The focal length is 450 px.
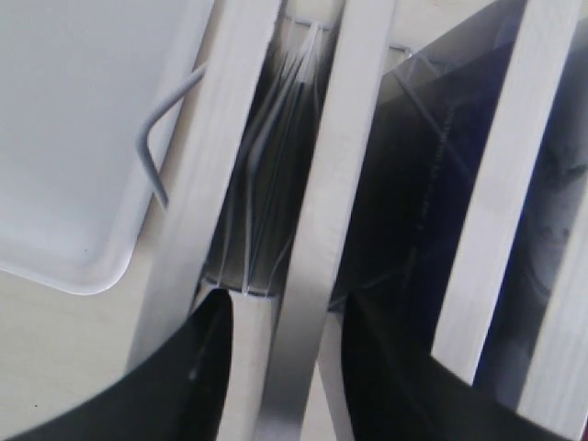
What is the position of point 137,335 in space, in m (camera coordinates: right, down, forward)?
(-0.035, 0.030, 0.102)

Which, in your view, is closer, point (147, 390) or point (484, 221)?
point (147, 390)

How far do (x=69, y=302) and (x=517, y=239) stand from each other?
296 mm

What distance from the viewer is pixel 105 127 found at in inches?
12.01

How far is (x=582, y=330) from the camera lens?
0.102 metres

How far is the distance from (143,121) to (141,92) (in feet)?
0.064

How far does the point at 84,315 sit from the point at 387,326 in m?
0.280

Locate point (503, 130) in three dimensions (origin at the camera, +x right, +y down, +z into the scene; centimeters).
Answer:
(4.7, -1.6, 10.1)

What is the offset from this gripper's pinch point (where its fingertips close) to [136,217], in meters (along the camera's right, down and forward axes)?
(-0.105, -0.022, 0.187)

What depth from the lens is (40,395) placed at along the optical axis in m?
0.321

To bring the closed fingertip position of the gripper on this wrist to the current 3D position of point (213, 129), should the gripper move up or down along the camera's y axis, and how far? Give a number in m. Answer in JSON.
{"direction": "up", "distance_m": 0.048}

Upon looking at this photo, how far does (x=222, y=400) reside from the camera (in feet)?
0.348

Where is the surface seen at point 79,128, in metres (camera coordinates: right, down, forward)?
(-0.142, -0.049, 0.305)

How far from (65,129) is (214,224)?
0.823 ft

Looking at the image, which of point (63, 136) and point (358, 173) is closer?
point (358, 173)

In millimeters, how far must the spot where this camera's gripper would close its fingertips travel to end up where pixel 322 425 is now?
240

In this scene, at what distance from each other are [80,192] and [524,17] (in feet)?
0.940

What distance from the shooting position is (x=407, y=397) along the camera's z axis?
0.232 ft

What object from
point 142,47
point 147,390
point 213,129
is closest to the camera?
point 147,390

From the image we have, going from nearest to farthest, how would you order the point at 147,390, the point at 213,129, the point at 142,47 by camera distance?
the point at 147,390 < the point at 213,129 < the point at 142,47

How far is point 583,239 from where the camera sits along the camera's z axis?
10.1cm

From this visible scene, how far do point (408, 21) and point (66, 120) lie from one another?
0.777 feet

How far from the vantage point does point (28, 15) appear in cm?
30.0

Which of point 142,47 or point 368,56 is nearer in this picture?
point 368,56

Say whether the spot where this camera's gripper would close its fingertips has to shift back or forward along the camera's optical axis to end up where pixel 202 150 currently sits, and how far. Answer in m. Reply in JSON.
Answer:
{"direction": "back", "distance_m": 0.020}

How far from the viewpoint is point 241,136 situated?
0.101 m

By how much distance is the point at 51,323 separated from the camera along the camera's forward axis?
31.7 centimetres
